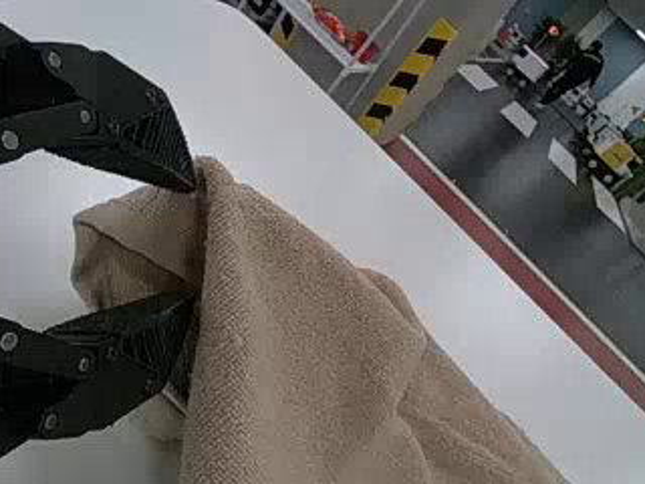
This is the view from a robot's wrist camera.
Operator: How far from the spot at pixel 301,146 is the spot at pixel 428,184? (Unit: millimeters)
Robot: 2435
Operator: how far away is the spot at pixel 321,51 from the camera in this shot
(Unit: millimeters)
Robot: 2117
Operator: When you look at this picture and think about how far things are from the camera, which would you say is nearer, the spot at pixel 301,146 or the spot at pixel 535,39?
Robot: spot at pixel 301,146
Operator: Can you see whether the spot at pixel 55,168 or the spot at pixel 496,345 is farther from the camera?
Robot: spot at pixel 496,345
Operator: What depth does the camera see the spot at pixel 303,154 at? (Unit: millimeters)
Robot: 415
